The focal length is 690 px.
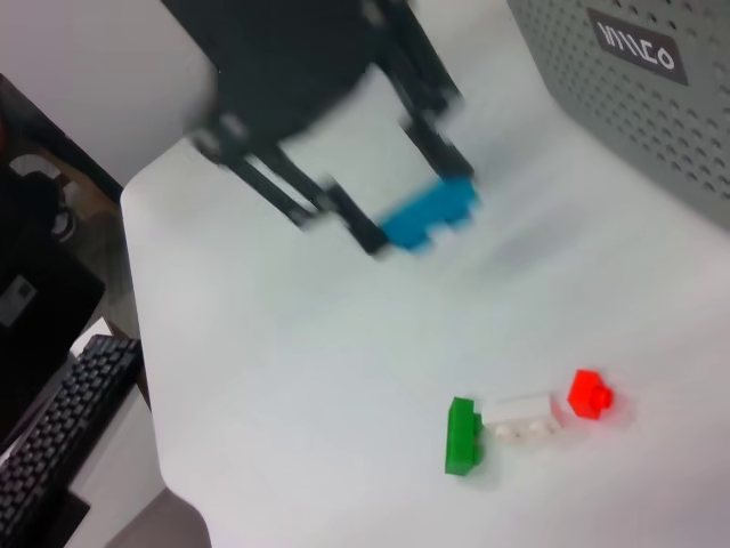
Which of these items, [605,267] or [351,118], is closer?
[605,267]

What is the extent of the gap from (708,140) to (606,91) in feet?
0.223

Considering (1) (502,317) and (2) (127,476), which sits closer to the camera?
(1) (502,317)

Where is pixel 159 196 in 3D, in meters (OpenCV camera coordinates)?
(-0.197, -0.075, 0.642)

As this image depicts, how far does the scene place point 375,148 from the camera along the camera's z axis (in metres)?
0.505

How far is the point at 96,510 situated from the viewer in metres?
0.735

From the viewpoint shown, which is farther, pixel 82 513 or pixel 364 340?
pixel 82 513

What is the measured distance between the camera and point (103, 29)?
0.656m

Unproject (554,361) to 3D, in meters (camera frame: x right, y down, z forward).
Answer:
(0.085, 0.039, 0.323)

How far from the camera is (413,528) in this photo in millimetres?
310

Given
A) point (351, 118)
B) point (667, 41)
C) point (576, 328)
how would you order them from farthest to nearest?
point (351, 118), point (576, 328), point (667, 41)

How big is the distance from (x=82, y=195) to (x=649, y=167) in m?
2.422

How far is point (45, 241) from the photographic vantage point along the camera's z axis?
760mm

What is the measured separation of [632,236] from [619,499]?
13.1 cm

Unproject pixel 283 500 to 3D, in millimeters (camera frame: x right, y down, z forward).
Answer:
(-46, 115, 357)

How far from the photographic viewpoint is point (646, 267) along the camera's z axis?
1.076 feet

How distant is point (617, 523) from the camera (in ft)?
0.879

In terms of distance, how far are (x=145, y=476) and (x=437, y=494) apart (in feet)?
1.658

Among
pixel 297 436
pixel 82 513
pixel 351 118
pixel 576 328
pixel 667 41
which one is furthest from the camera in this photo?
pixel 82 513

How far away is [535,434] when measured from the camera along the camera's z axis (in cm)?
30.2

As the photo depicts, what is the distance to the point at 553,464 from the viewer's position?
11.61 inches

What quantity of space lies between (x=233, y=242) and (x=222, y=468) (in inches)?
7.61

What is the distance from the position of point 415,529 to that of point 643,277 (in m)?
0.156
